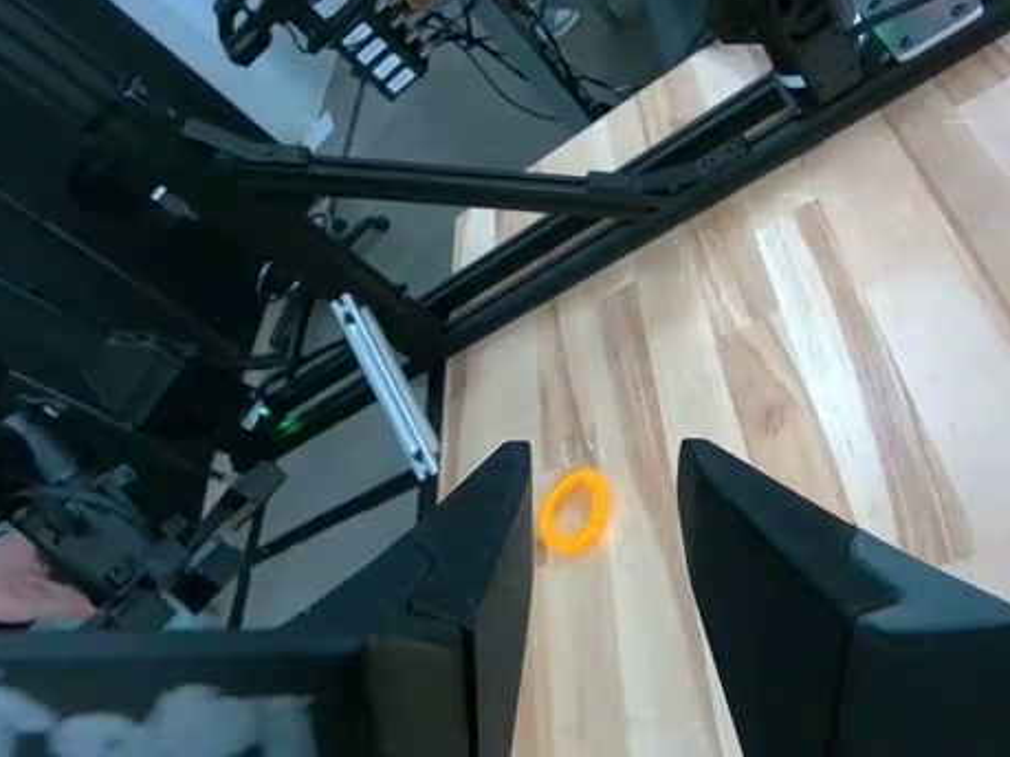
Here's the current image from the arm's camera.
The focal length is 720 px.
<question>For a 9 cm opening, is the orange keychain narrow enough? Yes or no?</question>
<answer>yes</answer>
